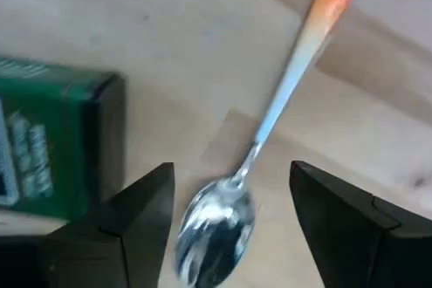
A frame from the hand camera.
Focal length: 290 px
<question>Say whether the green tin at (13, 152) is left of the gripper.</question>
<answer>yes</answer>
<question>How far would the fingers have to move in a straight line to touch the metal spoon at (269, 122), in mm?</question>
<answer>My estimate: 28 mm.</answer>
